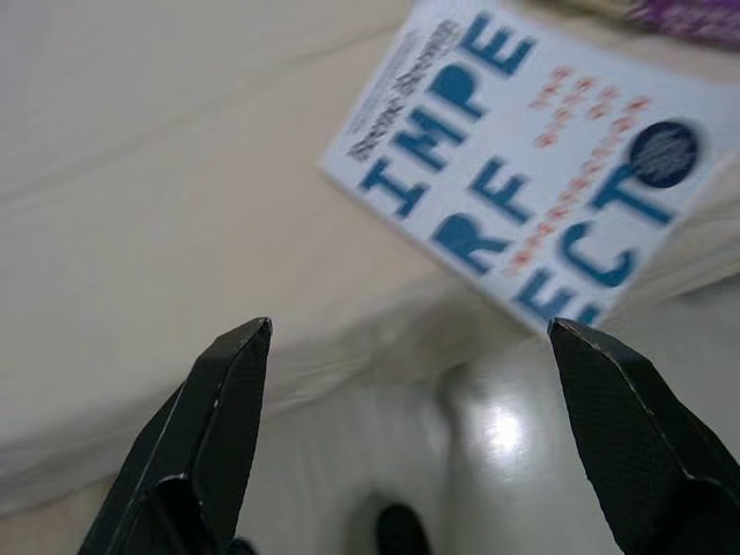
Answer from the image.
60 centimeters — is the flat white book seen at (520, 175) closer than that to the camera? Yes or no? Yes
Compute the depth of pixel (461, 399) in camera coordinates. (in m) 0.688
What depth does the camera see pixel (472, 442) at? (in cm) 66.8
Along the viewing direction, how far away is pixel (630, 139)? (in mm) 247
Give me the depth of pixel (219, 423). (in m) 0.075
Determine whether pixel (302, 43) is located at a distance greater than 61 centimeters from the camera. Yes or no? No
